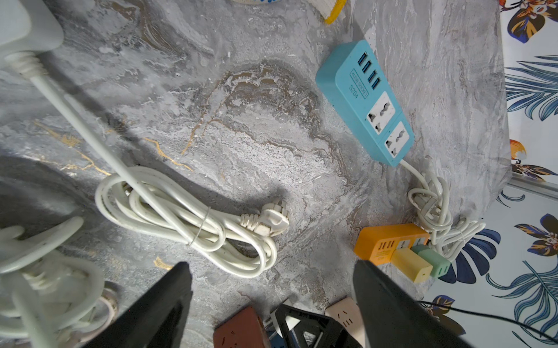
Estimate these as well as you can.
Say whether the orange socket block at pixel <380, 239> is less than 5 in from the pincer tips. no
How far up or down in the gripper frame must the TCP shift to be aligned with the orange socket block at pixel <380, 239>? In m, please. down 0.143 m
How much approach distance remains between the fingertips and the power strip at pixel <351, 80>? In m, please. 0.141 m
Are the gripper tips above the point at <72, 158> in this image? no
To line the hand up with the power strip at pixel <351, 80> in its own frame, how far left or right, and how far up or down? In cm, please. right 7.4 cm and up 7.1 cm
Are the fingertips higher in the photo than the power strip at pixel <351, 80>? no
